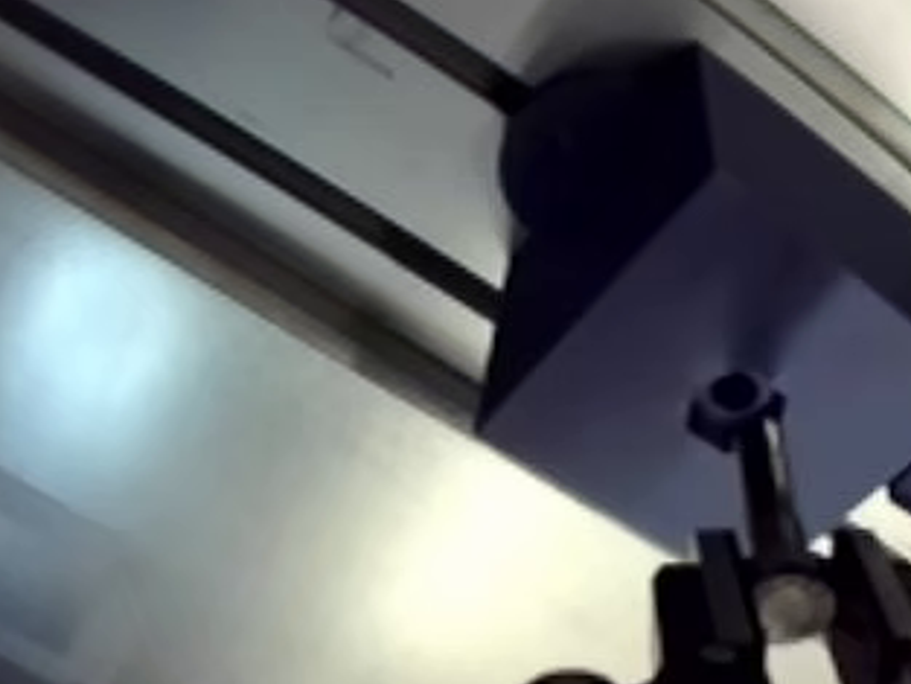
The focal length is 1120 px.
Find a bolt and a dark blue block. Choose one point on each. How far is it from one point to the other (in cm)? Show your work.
Bolt: at (752, 484), depth ≈ 18.7 cm
Dark blue block: at (638, 257), depth ≈ 19.6 cm
Difference in the image plane ≈ 4.4 cm
Depth difference = 19.6 - 18.7 = 0.9 cm
Distance = √(difference in the image plane² + depth difference²) = √(4.4² + 0.9²) = 4.5 cm
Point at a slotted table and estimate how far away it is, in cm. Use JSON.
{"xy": [438, 132], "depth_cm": 25.4}
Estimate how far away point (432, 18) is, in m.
0.24
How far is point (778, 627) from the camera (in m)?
0.17
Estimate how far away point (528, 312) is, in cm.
23.6
